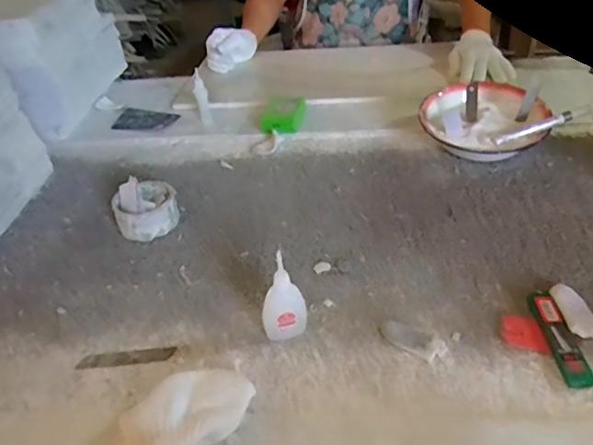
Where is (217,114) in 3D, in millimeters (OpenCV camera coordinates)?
(-141, -193, 976)

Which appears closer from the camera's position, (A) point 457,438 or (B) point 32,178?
(A) point 457,438

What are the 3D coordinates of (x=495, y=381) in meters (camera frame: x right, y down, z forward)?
(0.185, 0.147, 0.509)

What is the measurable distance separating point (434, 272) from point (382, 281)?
2.43 inches

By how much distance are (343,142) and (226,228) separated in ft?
0.926

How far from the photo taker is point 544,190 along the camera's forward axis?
2.476 feet

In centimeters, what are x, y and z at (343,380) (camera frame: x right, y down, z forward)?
(4.5, 15.1, 52.4)

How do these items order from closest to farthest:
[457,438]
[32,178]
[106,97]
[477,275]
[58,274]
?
[457,438], [477,275], [58,274], [32,178], [106,97]

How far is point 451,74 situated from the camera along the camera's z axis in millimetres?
1045

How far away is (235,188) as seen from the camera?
2.680 feet

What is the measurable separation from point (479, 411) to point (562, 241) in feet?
0.921

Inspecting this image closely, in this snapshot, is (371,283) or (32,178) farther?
(32,178)

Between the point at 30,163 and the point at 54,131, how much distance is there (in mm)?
117

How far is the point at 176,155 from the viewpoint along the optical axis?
902 millimetres

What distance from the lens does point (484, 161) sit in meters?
0.825

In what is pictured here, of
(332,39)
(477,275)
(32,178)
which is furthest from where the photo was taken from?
(332,39)

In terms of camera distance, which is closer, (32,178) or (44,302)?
(44,302)

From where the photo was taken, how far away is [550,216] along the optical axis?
70.7cm

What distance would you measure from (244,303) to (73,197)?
36.7cm

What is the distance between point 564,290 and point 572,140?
1.236 feet

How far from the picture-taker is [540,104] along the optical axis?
0.829 m

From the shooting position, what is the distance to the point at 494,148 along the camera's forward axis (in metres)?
0.793

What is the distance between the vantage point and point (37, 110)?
906 mm
